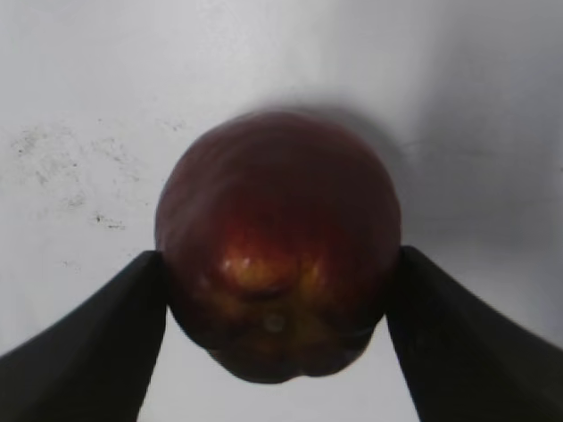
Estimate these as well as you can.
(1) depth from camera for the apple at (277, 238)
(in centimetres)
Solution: Looks like 10 cm.
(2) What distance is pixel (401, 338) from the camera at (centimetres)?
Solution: I'd estimate 12 cm.
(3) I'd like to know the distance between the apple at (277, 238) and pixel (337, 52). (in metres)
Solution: Around 0.07 m, point to point.
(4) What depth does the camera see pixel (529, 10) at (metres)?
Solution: I'd estimate 0.13 m.
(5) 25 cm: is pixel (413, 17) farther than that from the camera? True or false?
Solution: False
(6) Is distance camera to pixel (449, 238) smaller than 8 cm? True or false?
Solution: False
